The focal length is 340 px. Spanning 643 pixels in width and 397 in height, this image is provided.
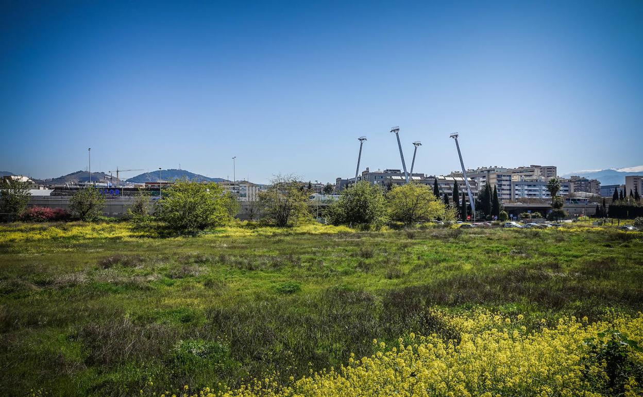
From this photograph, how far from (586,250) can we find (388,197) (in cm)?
4535

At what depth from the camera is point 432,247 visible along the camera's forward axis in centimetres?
2841

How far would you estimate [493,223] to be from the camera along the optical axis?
222ft

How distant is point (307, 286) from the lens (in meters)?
14.8

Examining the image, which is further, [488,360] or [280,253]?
[280,253]

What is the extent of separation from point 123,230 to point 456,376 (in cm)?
4367

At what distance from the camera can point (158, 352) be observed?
26.4ft

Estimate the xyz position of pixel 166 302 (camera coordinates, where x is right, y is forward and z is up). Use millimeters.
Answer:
(-5521, 12062, -3708)

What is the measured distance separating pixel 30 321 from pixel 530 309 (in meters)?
15.2

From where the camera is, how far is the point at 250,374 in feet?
23.3

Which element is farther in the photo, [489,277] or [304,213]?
[304,213]

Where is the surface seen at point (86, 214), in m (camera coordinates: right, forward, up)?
(-34.06, 49.25, -2.28)

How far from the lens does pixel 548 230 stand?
149ft

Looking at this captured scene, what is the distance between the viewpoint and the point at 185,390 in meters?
6.38

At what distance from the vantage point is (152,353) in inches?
314

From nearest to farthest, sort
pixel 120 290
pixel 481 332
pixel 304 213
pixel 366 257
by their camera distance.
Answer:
pixel 481 332 → pixel 120 290 → pixel 366 257 → pixel 304 213

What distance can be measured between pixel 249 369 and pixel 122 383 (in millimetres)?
2460

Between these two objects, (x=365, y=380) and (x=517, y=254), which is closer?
(x=365, y=380)

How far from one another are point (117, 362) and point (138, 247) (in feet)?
79.1

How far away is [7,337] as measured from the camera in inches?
340

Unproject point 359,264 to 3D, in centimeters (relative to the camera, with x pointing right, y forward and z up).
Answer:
(220, 1975, -385)

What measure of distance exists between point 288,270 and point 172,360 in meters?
10.7

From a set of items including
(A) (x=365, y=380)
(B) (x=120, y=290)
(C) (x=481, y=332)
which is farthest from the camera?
(B) (x=120, y=290)
